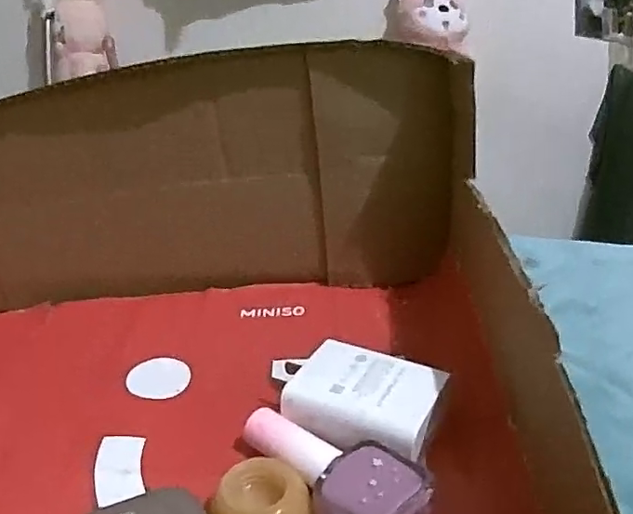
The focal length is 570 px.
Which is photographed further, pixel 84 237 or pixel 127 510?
pixel 84 237

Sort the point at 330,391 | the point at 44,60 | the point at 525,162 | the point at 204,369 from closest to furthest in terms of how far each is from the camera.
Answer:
the point at 330,391, the point at 204,369, the point at 44,60, the point at 525,162

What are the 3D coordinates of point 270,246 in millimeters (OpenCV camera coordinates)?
(-26, -6, 324)

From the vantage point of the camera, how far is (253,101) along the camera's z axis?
287mm

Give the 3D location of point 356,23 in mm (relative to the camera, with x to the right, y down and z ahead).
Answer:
(99, -515, 1173)

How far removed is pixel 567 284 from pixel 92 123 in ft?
0.980

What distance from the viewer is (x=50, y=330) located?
315 mm

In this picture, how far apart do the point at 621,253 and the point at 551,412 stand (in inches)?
11.43

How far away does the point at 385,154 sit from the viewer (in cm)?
29.7

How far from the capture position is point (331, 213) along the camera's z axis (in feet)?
1.021

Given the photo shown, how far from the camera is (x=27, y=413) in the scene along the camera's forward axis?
0.818 feet

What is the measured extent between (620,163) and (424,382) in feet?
3.907

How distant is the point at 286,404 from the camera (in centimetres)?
22.1

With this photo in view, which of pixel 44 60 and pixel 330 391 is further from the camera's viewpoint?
pixel 44 60

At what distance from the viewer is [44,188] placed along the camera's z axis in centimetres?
30.7

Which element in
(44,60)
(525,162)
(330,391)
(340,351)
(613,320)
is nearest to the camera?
(330,391)

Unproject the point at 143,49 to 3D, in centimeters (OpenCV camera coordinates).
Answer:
(-36.1, -48.5, 118.8)

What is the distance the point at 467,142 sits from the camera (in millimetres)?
270

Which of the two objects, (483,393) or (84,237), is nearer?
(483,393)

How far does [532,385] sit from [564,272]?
0.695ft

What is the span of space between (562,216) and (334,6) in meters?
0.740

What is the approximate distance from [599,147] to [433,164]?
1180mm

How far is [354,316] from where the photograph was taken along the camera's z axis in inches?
12.19
